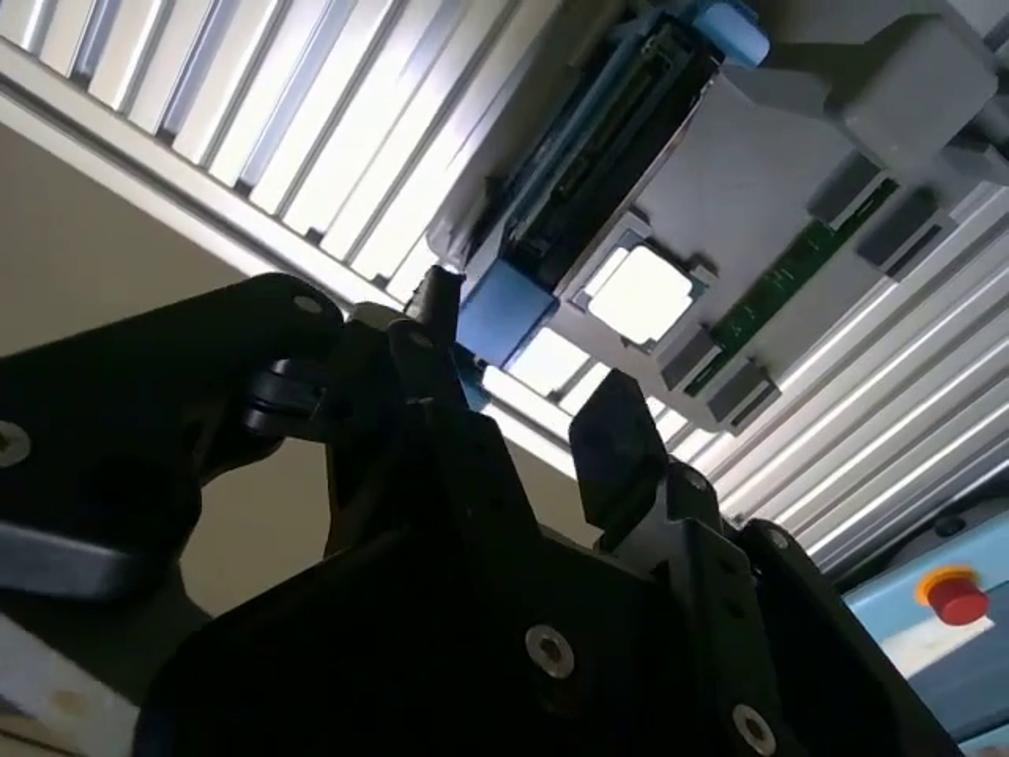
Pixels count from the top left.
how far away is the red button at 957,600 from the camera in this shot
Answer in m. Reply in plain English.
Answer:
Around 0.367 m.
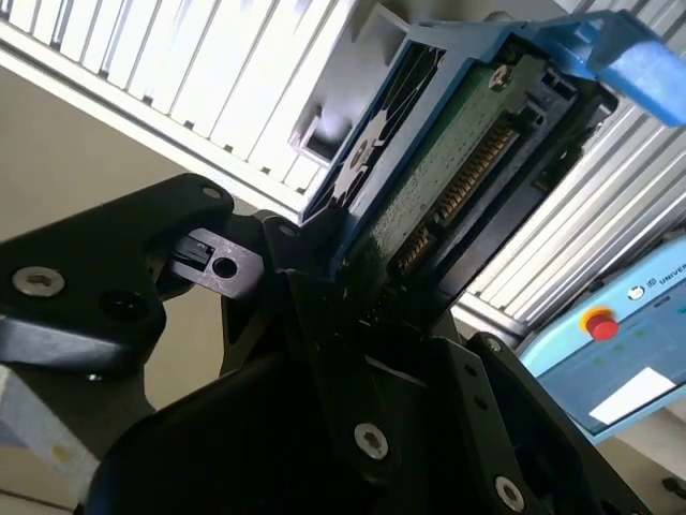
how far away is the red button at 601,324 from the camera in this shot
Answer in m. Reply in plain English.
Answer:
Around 0.444 m.
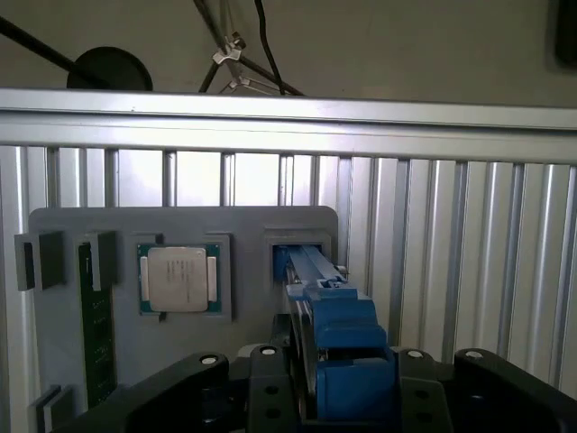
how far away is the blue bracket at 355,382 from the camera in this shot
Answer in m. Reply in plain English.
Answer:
Around 0.099 m.
